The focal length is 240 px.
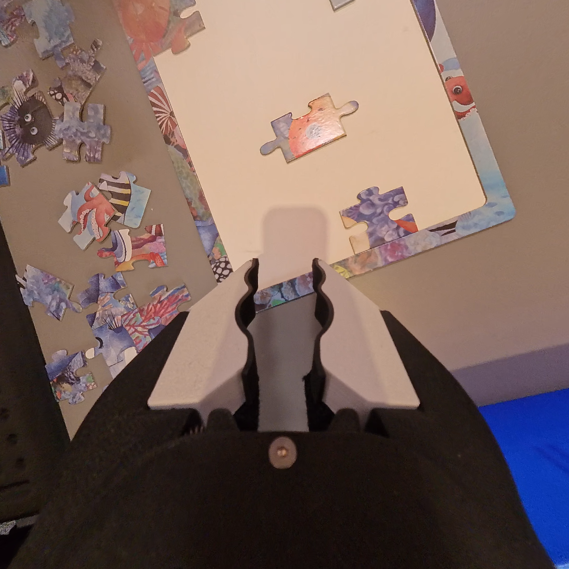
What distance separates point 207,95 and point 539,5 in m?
0.233

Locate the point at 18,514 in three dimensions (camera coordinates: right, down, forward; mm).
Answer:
(-222, 192, 204)

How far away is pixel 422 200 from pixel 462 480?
17.0 cm

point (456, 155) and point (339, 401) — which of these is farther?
point (456, 155)

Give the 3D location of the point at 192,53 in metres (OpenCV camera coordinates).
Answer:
(-0.072, -0.180, 0.190)

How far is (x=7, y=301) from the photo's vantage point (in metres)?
0.207

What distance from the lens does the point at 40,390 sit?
0.209m

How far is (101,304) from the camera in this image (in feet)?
0.681

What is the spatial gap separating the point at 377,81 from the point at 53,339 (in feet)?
1.099

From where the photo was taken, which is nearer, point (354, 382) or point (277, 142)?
point (354, 382)

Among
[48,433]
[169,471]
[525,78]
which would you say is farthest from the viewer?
[48,433]

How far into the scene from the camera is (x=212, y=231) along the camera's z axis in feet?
0.634

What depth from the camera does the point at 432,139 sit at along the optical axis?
17.0 cm

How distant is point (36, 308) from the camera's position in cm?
21.6

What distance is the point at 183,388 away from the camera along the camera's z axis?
6.6 centimetres

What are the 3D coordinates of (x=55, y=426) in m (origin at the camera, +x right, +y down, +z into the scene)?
(-0.198, 0.122, 0.211)

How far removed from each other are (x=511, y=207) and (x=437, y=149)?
2.50 inches

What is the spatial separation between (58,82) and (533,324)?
16.25 inches

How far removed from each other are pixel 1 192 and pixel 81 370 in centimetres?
17.3

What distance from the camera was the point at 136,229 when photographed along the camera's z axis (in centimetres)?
20.3

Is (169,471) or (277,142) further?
(277,142)

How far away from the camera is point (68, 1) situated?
0.660 ft

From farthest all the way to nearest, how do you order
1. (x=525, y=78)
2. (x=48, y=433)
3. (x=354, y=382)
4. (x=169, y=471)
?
(x=48, y=433)
(x=525, y=78)
(x=354, y=382)
(x=169, y=471)
